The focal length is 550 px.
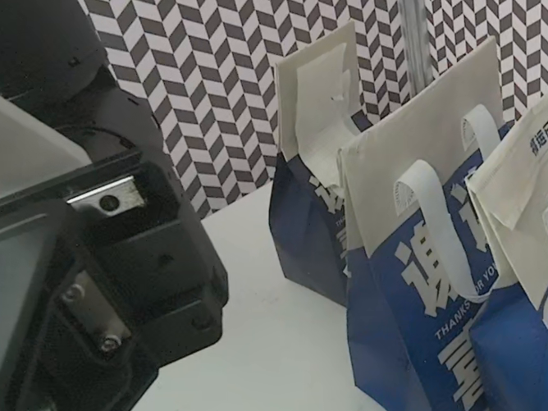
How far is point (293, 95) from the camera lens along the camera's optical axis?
490mm

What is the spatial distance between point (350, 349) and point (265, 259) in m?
0.26

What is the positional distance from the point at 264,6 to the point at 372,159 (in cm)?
46.5

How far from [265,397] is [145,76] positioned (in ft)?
1.30

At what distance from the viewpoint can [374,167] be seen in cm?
35.5

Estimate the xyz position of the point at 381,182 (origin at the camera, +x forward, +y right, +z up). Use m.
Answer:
(0.359, 0.074, 0.014)

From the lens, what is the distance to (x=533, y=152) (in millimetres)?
316

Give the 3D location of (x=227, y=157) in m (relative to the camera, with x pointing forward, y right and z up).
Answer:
(0.818, -0.059, 0.066)

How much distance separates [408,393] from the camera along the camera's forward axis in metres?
0.43

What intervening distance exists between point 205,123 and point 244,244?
0.17 m

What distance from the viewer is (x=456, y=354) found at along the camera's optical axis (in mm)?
415

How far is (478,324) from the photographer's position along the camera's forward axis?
387mm

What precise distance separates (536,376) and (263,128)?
1.816 feet

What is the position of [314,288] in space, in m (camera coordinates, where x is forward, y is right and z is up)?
(0.621, 0.051, -0.084)

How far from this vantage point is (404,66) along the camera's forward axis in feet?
2.98

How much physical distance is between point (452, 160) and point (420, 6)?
50.0 cm

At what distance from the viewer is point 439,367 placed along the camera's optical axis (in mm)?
407

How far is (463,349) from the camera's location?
1.370 feet
